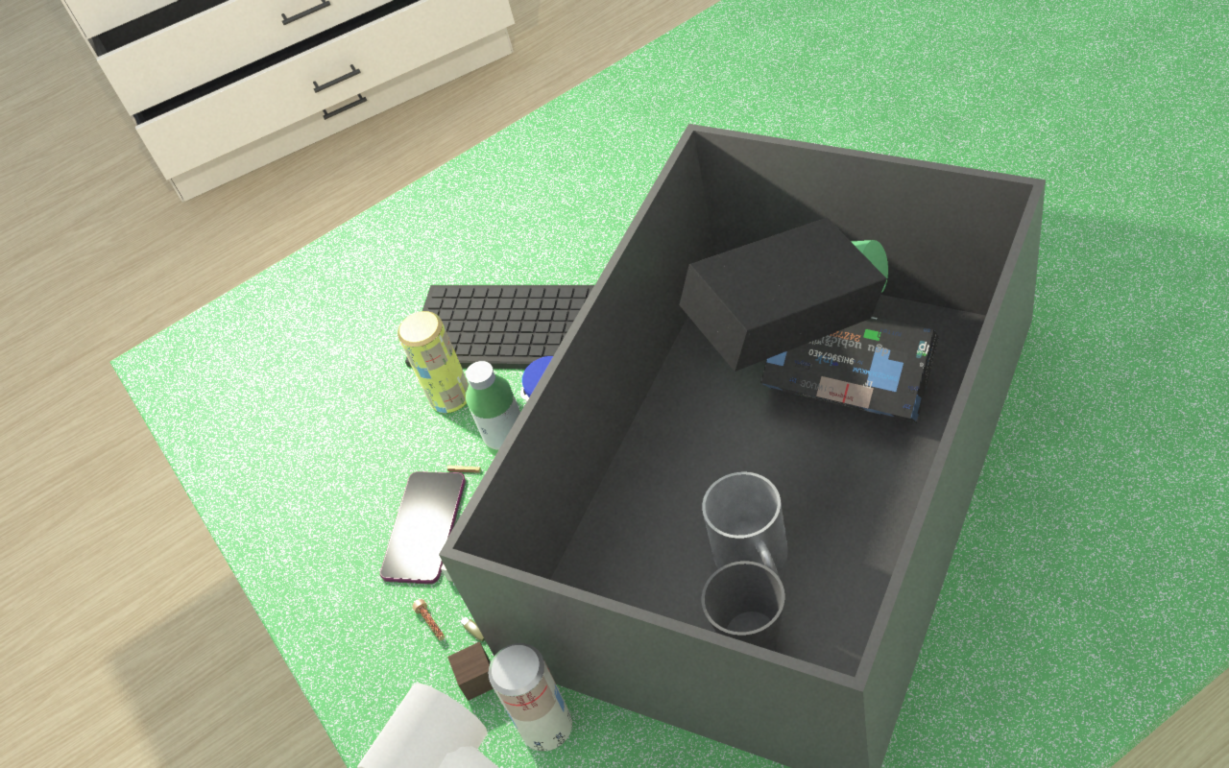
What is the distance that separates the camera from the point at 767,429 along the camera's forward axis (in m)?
1.484

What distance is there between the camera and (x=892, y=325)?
143.6cm

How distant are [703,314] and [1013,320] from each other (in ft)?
1.089

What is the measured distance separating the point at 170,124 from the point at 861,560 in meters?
2.111

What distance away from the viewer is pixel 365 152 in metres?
3.184

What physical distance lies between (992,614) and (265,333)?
985mm

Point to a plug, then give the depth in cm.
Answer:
(472, 629), 138.8 cm

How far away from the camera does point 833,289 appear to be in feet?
4.260

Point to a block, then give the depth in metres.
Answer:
[471, 670], 1.324 metres

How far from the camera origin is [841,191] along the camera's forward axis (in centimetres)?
147.0

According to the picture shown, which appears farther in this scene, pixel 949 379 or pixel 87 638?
pixel 87 638

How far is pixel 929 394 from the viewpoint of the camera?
1.473 meters

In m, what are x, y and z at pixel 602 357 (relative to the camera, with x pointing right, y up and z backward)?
(-0.013, 0.028, -1.406)

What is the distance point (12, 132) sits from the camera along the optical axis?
11.515 ft

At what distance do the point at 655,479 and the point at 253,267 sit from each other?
1.799 meters

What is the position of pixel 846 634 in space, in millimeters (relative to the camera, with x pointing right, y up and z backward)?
(232, -250, -1311)

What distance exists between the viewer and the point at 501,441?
1506 mm

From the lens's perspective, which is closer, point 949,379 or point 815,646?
point 815,646

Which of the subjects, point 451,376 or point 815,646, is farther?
point 451,376
